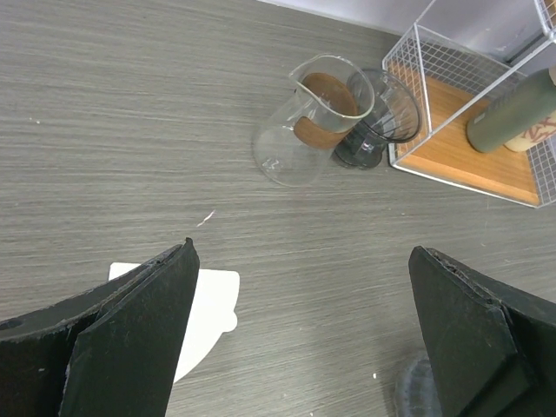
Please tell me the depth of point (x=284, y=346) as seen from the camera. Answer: Roughly 36.8 cm.
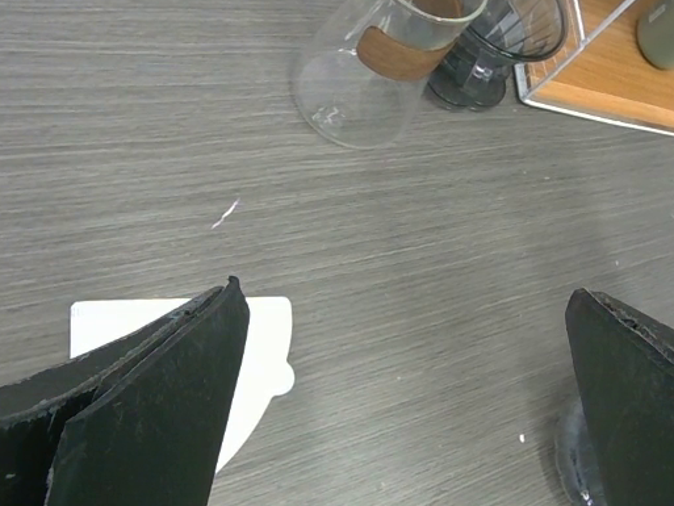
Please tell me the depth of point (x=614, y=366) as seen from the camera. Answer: Roughly 10.9 cm.
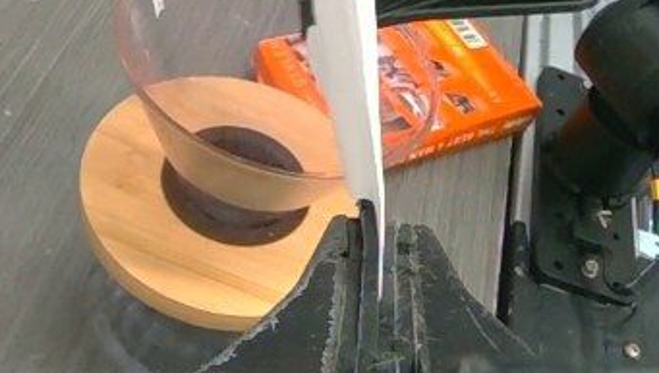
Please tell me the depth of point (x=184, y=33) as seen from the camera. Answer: Roughly 30.5 cm.
